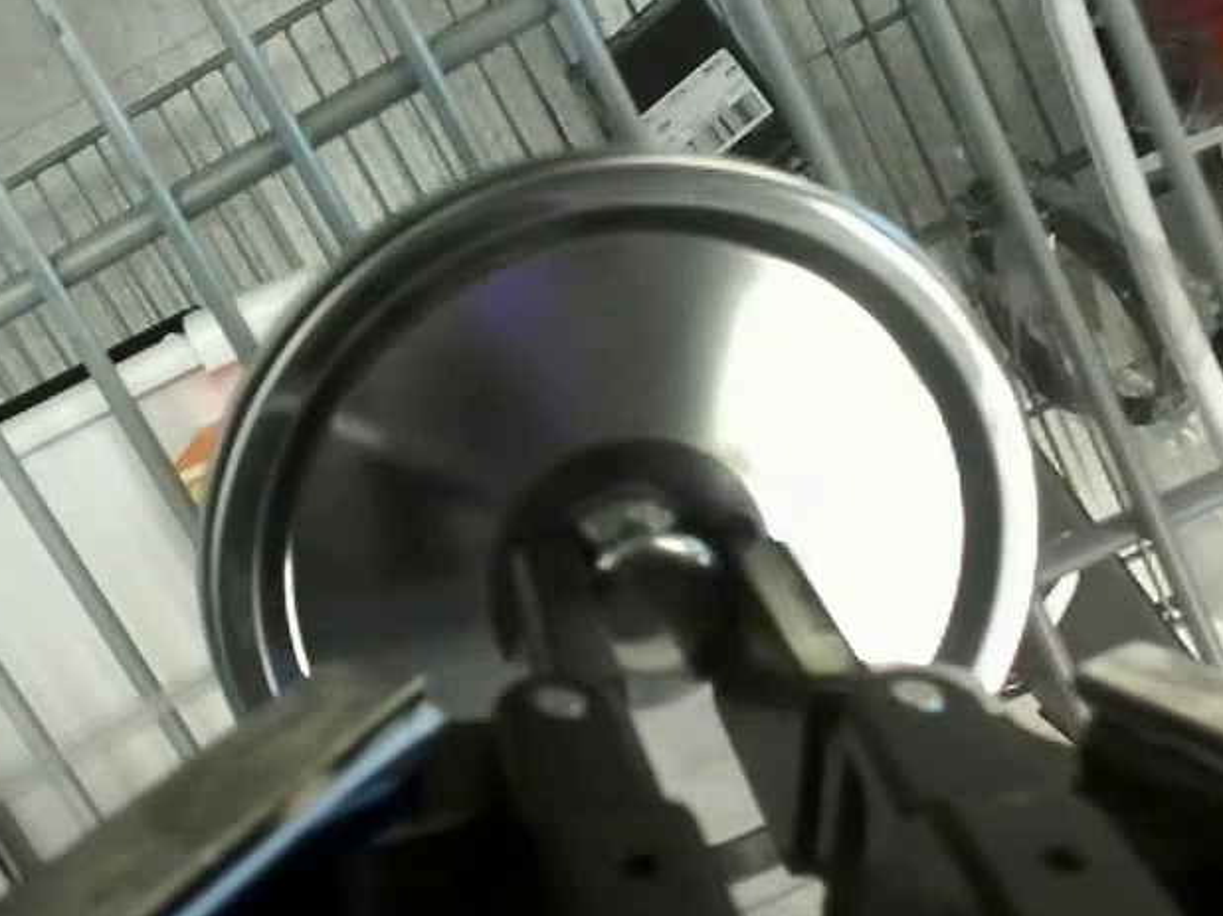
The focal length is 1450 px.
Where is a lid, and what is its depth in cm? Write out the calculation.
Position in the image: (636, 309)
Edges: (222, 450), (1017, 407)
Size in pixels = sqrt((1017 - 222)**2 + (450 - 407)**2) = 796 px
Physical size ~ 10.2 cm
Distance = focal length * physical size / size in pixels = 1450 * 10.2 / 796 = 18.6 cm
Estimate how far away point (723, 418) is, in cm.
18.5
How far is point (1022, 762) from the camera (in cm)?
12.1
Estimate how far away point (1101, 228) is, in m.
0.626
